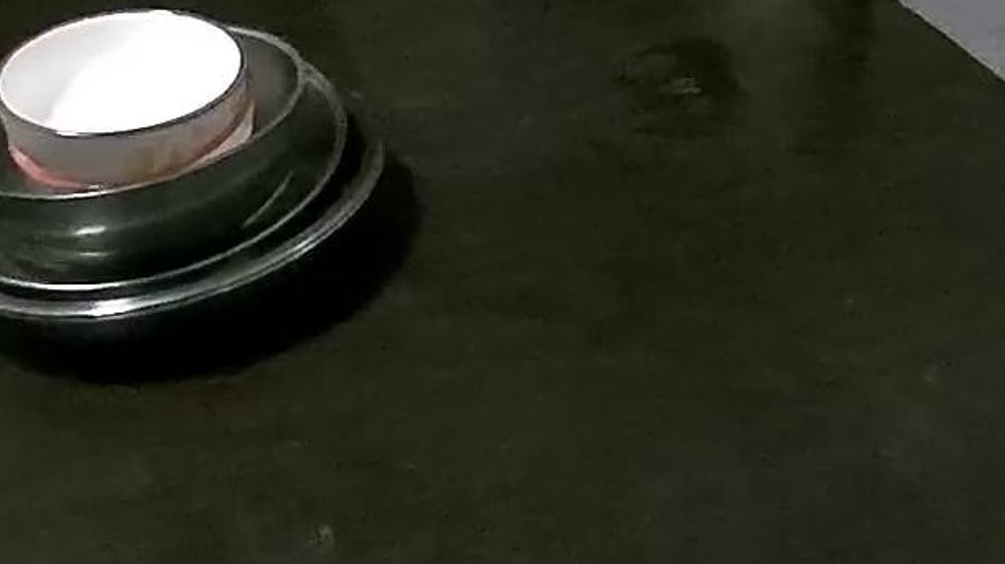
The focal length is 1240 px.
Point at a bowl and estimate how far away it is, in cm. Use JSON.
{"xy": [108, 100], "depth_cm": 38.8}
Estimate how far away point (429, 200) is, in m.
0.45
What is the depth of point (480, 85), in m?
0.51
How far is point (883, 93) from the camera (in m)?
0.47
